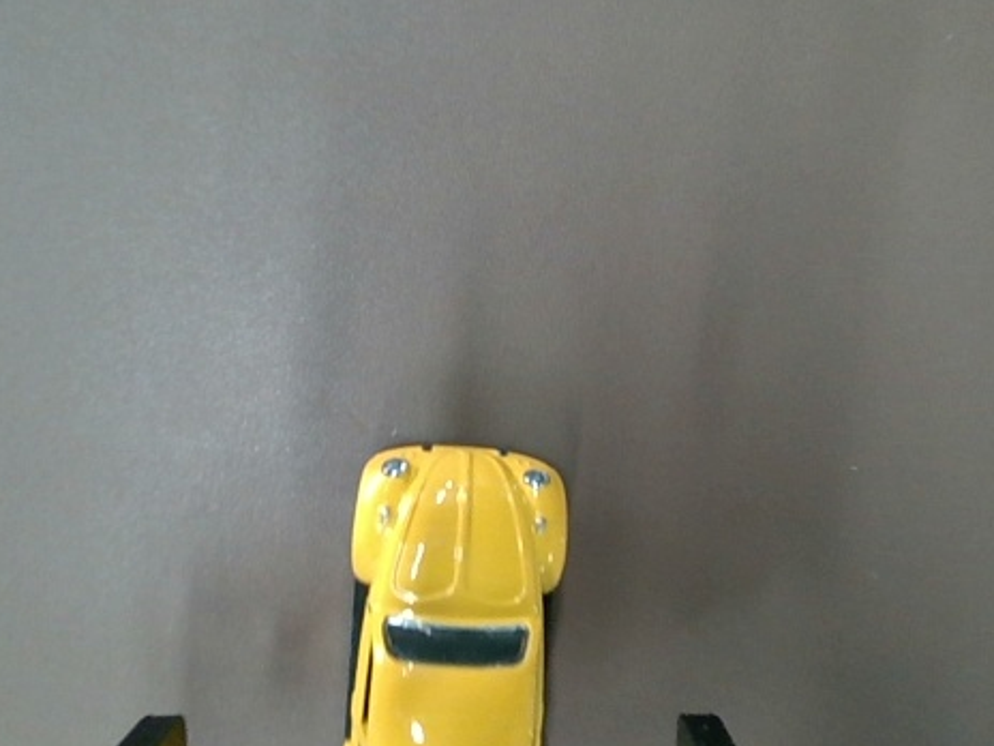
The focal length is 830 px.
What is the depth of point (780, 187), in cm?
19.8
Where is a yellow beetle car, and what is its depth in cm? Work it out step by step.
Pixel: (459, 530)
Edges: (350, 678), (543, 689)
Size in the image = sqrt((543 - 350)^2 + (689 - 678)^2) = 193 px
True size: about 4.2 cm
Depth = focal length * true size / size in the image = 830 * 4.2 / 193 = 18.1 cm
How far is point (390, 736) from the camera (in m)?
0.168
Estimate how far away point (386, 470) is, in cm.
18.3
